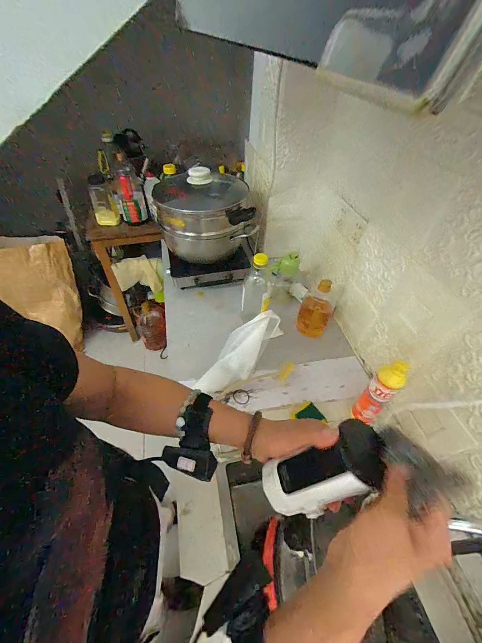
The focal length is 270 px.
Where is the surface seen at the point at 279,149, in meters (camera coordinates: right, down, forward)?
(0.117, -0.524, 0.820)

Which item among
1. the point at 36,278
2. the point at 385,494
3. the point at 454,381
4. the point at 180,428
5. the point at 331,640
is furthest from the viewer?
the point at 36,278

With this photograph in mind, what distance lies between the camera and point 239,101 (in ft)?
3.279

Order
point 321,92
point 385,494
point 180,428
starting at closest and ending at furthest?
point 385,494 → point 180,428 → point 321,92

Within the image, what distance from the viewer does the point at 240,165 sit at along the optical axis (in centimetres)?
135.3

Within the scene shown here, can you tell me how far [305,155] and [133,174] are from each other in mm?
826

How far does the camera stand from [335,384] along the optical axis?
75.8cm

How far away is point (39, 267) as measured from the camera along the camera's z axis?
1330 millimetres

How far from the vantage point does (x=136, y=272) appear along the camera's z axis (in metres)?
1.371

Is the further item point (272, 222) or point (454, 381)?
point (272, 222)

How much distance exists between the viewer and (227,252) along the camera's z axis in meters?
0.894

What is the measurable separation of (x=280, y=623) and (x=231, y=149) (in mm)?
1492

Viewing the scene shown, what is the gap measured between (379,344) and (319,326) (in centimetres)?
17.2

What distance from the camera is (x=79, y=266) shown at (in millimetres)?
1488

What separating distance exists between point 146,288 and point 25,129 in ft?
2.807

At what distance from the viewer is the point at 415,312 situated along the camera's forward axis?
629 millimetres

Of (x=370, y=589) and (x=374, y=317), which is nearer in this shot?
(x=370, y=589)

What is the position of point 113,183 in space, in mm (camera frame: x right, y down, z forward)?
(-551, -596, 1164)

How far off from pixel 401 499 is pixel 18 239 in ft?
5.297

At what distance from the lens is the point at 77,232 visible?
168.4 centimetres

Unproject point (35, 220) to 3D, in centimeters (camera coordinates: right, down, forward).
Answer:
(-124.2, -60.9, 162.3)

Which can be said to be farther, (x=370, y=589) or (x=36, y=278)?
(x=36, y=278)

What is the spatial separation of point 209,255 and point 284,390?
49.2 cm
